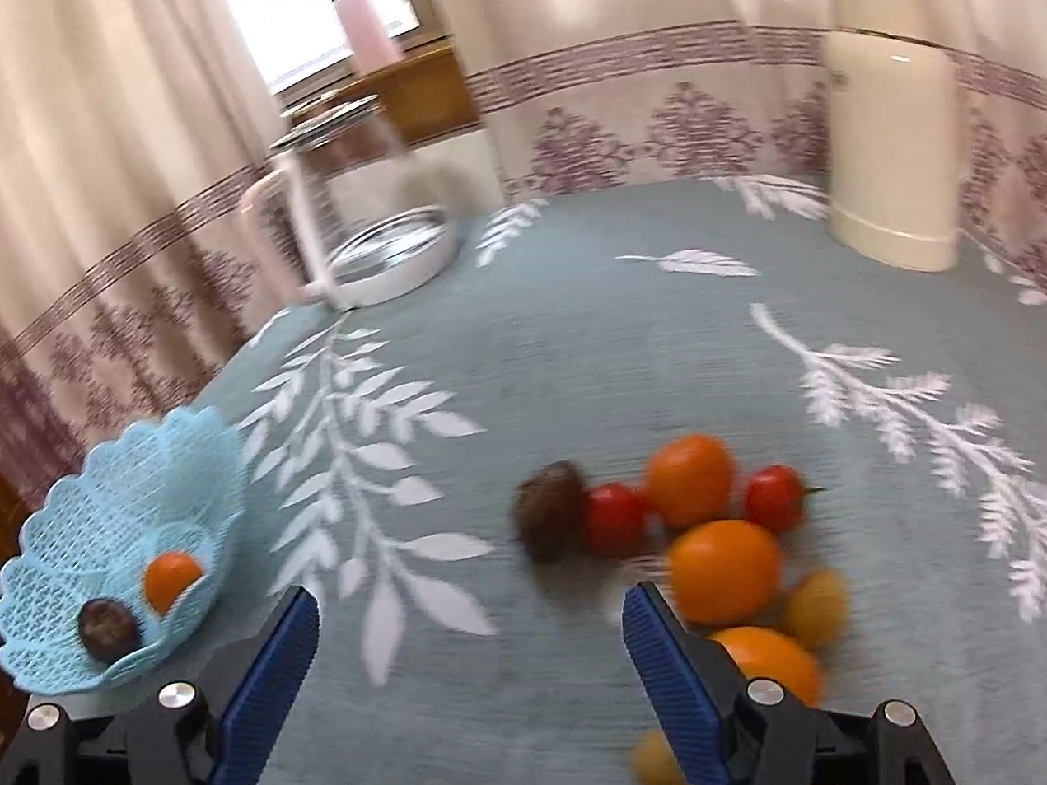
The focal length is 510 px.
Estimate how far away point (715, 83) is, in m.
0.39
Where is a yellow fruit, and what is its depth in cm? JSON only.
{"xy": [815, 604], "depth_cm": 13.4}
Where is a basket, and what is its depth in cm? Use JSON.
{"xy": [161, 488], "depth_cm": 32.1}
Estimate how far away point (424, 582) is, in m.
0.22
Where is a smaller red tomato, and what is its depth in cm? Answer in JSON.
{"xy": [614, 511], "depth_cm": 19.1}
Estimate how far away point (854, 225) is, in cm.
28.3
